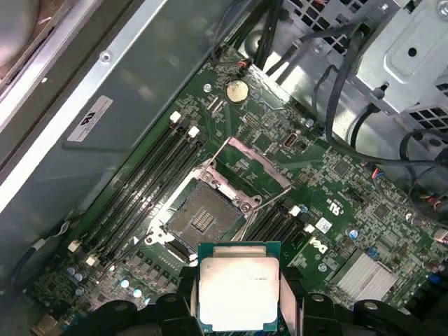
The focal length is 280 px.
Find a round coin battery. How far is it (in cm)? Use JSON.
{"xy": [238, 90], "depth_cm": 25.4}
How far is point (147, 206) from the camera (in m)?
0.260
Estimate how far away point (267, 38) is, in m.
0.266
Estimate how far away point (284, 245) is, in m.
0.266
